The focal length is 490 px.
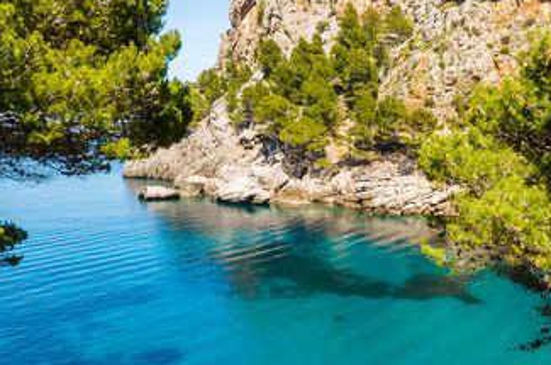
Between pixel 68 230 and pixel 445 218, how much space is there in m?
51.7

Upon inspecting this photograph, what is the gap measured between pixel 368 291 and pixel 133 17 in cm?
2549

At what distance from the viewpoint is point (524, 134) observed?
10.4m

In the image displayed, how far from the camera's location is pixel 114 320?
98.4ft

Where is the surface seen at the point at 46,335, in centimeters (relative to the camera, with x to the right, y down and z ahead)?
(-1228, 824, 2780)

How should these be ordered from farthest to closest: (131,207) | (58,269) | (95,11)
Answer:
(131,207), (58,269), (95,11)

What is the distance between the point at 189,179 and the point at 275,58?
2306 cm

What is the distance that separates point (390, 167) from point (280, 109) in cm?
1704

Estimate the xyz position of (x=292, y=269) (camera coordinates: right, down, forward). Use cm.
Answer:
(145, 657, 3767)

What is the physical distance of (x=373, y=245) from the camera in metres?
42.5

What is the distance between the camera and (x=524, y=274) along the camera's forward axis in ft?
34.9

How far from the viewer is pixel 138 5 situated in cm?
1047

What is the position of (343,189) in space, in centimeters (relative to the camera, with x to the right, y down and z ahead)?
(882, 80, 6176)

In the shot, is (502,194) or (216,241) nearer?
(502,194)

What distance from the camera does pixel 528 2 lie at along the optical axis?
5706 centimetres

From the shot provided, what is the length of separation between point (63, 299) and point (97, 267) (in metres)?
7.31

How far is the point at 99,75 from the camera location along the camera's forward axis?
29.4 feet

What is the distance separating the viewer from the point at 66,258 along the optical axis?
4357cm

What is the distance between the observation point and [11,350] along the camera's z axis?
85.4 ft

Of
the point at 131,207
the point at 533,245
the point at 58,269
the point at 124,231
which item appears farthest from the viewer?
the point at 131,207

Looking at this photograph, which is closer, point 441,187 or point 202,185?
point 441,187

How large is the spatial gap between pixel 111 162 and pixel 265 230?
133 feet

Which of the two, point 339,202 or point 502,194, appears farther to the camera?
point 339,202
